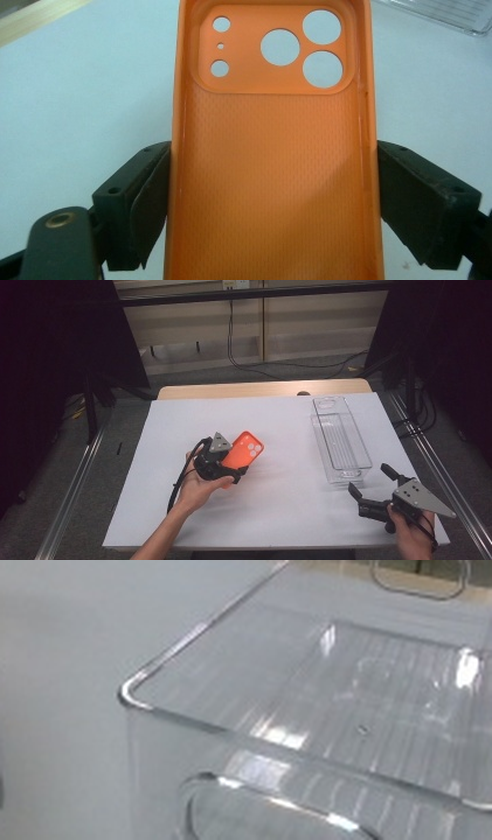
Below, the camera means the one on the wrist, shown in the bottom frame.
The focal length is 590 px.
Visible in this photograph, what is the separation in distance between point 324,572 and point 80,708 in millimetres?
152

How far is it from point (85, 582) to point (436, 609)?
0.816ft

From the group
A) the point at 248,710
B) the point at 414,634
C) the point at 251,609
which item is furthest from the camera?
the point at 414,634

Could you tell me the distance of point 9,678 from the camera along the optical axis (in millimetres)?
304

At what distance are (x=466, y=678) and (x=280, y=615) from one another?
12.1cm

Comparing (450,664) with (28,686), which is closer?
(28,686)

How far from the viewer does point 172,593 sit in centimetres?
41.3

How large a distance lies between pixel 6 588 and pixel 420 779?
1.001ft

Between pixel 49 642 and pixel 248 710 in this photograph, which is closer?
pixel 248 710

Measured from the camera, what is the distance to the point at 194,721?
14.5 centimetres

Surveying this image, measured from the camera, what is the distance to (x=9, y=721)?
272 mm

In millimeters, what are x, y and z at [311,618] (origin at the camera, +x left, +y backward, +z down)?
(-36, -322, -45)

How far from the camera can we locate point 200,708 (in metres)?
0.208

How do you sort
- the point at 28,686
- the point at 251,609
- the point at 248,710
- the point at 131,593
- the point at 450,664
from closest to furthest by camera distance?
the point at 251,609 < the point at 248,710 < the point at 28,686 < the point at 450,664 < the point at 131,593

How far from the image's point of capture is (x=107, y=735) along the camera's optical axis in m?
0.267

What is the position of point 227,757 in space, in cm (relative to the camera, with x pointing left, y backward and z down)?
(0.5, -14.5, 1.4)

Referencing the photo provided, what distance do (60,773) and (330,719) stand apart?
125 mm

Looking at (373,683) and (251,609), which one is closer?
(251,609)

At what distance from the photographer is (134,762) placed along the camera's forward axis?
0.520ft

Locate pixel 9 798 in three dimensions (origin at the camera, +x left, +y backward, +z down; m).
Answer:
(0.091, -0.229, 0.038)

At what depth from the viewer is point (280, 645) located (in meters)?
0.281

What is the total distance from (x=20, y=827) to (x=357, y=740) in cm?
14.7

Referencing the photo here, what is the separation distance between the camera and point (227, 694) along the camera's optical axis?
0.753 feet
